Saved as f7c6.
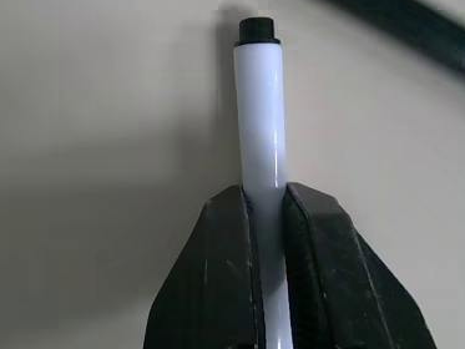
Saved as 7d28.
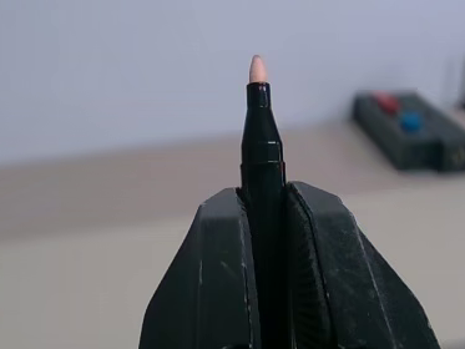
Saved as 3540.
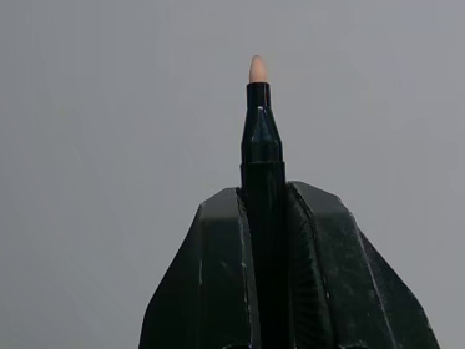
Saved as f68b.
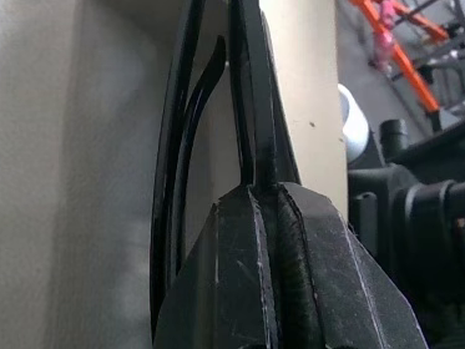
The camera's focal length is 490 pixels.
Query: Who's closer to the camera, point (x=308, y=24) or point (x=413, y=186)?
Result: point (x=308, y=24)
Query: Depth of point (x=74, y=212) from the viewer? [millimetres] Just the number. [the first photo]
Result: 97
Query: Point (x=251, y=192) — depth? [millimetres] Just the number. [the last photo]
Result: 89
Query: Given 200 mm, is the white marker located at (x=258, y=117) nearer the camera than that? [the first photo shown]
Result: yes
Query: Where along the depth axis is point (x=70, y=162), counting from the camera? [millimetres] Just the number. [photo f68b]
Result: 111
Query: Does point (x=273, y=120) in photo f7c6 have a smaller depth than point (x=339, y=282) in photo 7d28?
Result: no
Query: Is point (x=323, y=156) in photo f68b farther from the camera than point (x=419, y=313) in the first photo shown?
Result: yes
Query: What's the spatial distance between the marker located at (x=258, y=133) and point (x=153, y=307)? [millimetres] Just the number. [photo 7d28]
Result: 43
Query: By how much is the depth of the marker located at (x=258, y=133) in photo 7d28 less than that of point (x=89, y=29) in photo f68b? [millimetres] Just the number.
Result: 28
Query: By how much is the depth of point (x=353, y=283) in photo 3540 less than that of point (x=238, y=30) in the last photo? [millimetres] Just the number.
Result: 42
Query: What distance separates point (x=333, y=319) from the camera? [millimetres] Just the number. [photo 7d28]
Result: 63
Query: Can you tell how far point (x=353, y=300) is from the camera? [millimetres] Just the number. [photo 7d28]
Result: 65
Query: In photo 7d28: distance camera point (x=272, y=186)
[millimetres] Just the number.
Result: 96
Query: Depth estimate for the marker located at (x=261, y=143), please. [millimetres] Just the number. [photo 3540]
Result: 99
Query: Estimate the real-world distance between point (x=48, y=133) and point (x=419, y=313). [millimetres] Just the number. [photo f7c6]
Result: 71
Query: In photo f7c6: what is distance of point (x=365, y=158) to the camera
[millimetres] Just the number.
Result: 103
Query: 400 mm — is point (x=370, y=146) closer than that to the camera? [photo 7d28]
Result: no
